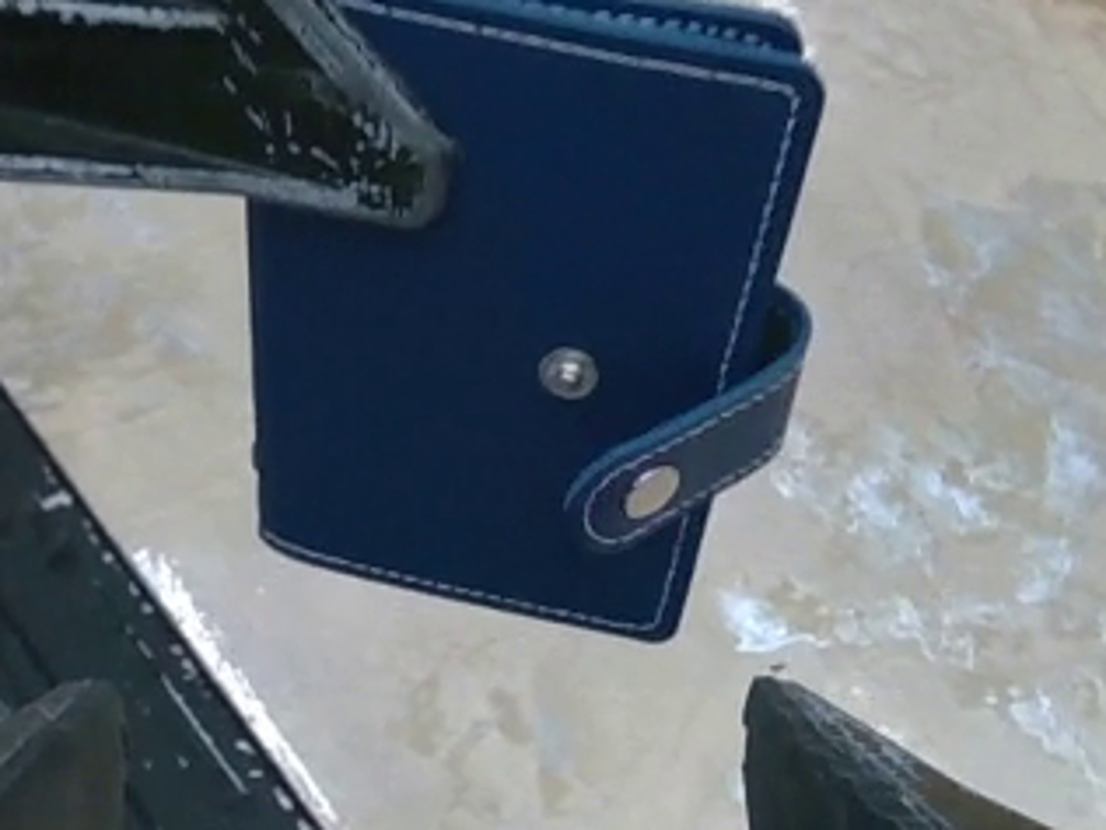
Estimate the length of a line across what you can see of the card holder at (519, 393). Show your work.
True size ≈ 8.3 cm
Opposite edges: (250, 252), (807, 342)
Size in the image = √((807 − 250)² + (342 − 252)²) = 564 px
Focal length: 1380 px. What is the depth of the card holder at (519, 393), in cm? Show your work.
Depth = focal length × true size / size in the image = 1380 × 8.3 / 564 = 20.3 cm
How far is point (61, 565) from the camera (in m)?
0.46
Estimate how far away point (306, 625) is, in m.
0.44
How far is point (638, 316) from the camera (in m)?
0.19
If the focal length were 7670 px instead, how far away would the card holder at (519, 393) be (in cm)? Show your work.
Depth = focal length × true size / size in the image = 7670 × 8.3 / 564 = 112.9 cm
